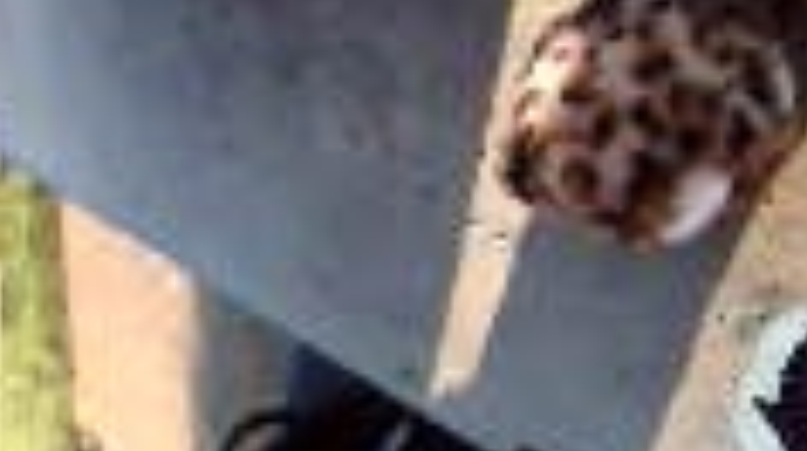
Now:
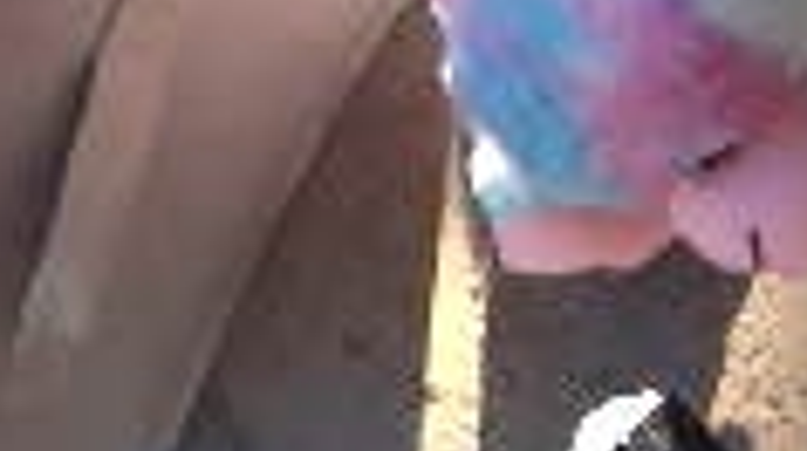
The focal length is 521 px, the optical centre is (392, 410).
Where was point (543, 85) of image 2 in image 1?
moved
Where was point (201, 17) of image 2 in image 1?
out of view
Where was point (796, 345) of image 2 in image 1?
out of view
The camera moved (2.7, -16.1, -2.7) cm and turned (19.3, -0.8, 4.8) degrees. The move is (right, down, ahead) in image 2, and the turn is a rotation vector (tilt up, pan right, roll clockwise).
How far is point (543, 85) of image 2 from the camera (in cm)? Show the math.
Same point in image 1: it moved, so can't triangulate
Depth ≈ 6.2 cm
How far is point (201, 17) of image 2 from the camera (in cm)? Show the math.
Same point in image 1: out of view, so can't triangulate
Depth ≈ 11.8 cm
